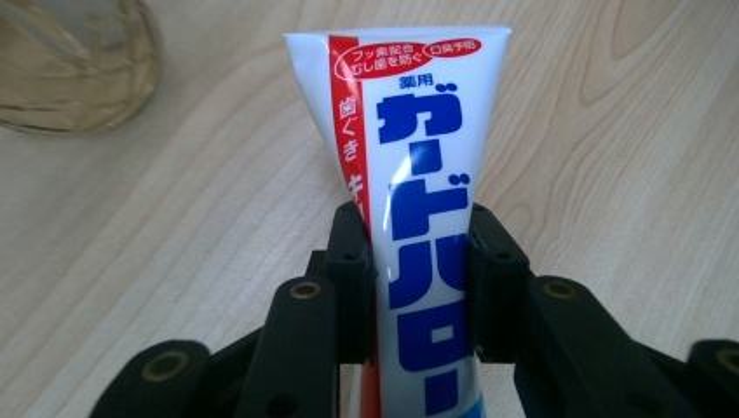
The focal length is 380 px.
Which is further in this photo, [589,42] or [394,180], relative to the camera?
[589,42]

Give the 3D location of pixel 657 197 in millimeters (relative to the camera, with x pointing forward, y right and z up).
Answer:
(157, 121, 5)

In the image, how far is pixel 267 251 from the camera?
14.3 centimetres

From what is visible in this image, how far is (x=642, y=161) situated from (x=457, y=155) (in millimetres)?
120

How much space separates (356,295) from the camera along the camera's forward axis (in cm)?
7.7

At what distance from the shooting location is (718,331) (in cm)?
15.0

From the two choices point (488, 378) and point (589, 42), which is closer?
point (488, 378)

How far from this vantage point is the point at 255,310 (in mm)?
140

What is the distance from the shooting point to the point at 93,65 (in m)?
0.121

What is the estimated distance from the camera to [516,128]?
15.8 cm

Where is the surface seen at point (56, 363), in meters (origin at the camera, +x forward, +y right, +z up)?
(0.133, -0.111, -0.054)

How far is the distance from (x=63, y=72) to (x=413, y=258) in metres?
0.124

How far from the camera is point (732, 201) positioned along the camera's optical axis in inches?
6.27

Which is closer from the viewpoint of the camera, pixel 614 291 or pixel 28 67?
pixel 28 67

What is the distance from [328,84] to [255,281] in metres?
0.084

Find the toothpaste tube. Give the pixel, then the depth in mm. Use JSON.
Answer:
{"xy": [419, 175], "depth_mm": 86}

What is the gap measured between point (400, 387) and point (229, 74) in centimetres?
13.3

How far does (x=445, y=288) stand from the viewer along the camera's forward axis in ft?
0.283
